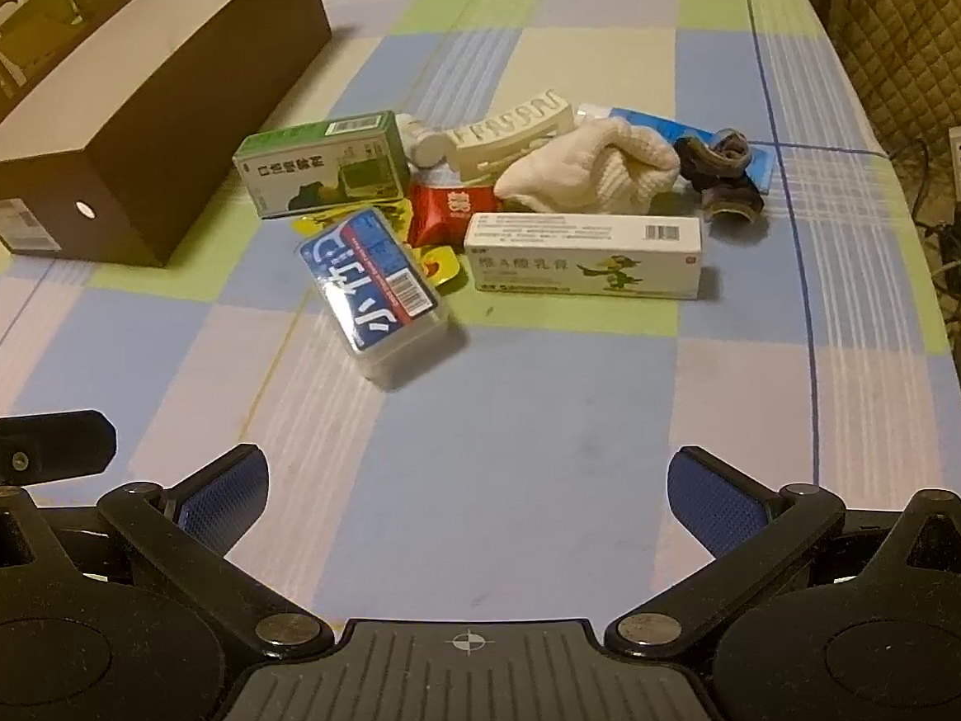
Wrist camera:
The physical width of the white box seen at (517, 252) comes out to 0.042 m.
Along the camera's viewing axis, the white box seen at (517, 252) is 0.309 m out.
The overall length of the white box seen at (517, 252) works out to 0.119 m.
